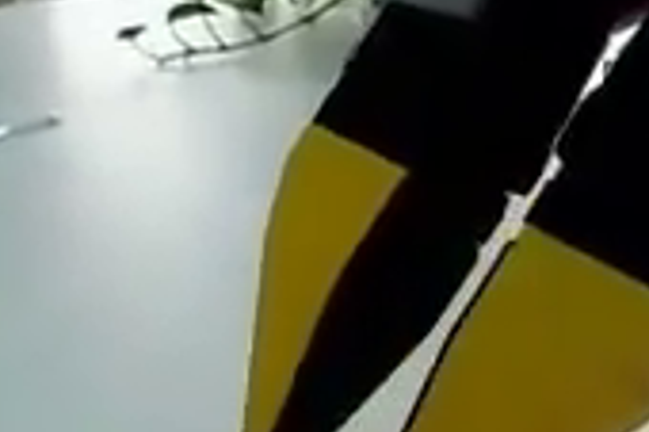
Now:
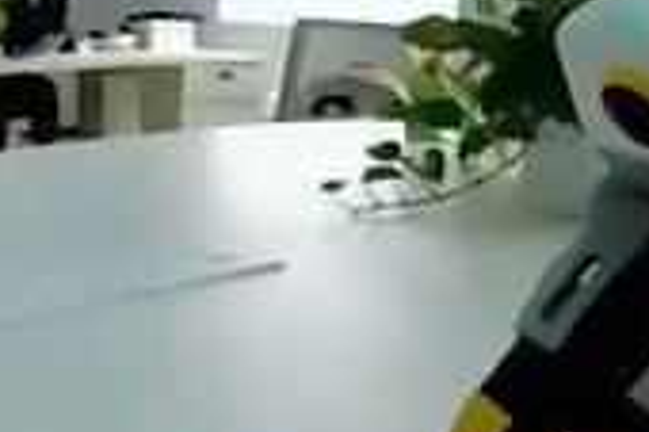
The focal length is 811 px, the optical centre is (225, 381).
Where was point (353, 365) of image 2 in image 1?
[125, 225]
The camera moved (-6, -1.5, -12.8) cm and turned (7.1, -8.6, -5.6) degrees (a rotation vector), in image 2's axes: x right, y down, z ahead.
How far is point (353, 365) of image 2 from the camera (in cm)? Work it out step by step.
In image 1: (125, 225)
Lens distortion: small
With the camera's turn undone = (125, 225) rotated by (-7.1, 8.6, 5.6) degrees = (258, 325)
Shift in x = 258 − 353 = -95 px
Pixels from centre = 258 − 225 = 33 px
Depth = (focal length × move right − pixels from centre × move ahead) ÷ shift = (811 × (-6) − 33 × (-12.8)) ÷ (-95) = (-4866 − (-422.4)) ÷ (-95) = -4443.6 ÷ (-95) = 46.8 cm
